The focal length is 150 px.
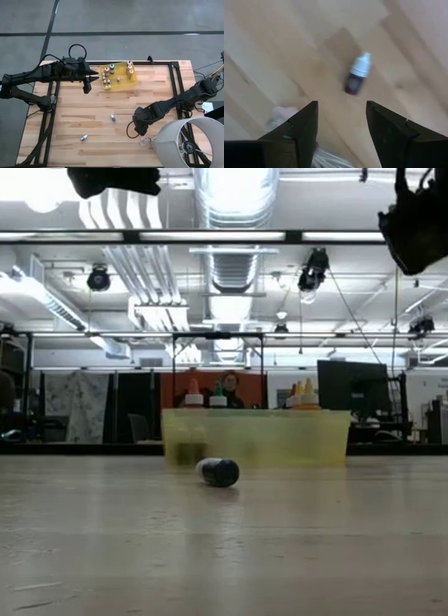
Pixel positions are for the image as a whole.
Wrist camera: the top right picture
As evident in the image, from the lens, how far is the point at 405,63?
0.564 ft

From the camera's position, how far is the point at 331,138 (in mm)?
212

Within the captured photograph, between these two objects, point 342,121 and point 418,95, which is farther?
point 342,121

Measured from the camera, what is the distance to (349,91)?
0.559 feet

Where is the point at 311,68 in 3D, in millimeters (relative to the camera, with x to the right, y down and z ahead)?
(-30, -18, 183)

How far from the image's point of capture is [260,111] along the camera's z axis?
0.687 ft

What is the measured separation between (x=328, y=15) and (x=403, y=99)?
13.1cm

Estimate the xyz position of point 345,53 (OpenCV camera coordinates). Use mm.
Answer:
(11, -35, 174)

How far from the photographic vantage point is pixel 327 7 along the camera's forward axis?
16.0 cm

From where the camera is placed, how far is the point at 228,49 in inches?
7.27

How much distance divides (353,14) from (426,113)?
145 millimetres

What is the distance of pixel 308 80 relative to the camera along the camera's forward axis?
0.618 feet

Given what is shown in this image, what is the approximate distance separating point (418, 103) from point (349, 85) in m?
0.088

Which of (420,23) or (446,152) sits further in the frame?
(420,23)

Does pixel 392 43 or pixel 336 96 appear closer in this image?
pixel 392 43

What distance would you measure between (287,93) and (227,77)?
85 mm

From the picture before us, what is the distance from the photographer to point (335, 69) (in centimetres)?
18.1
